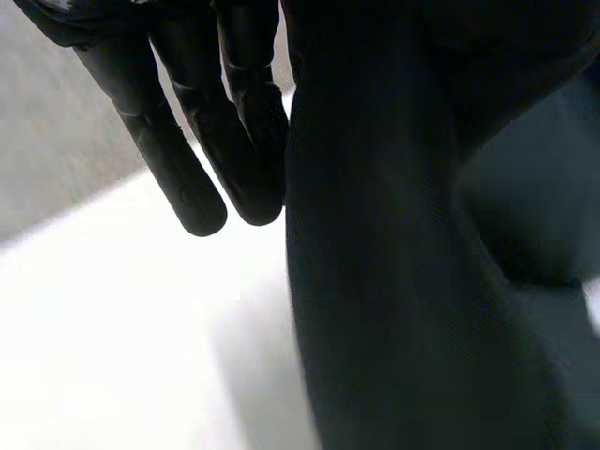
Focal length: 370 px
Please estimate how far the spot at pixel 102,118 lies from the spot at pixel 40,77. Use m. No need to be exact. Tell me briefly. Straight line: 0.10 meters.
Find the distance between the spot at pixel 105,108 and the camera. Use m. No need to be exact. Tell me briefly. The spot at pixel 105,108 sits about 0.61 meters away.
how far away is the spot at pixel 5,307 from the camera in this shot
Use m. No need to be exact. Tell me briefly. Estimated at 0.47 meters.
So how far away from us is the spot at pixel 102,118 in this picture (m)? No need to be exact. Tell me briefly. 0.61 meters or so.
What's the distance from my viewpoint to the spot at pixel 91,208 (m)? No need to be exact. Tell me briefly. Looks like 0.62 meters.
Estimate how far from the lens the spot at pixel 70,67 is. Use m. No need to be exact. Tell me briefly. It's 0.57 meters away.
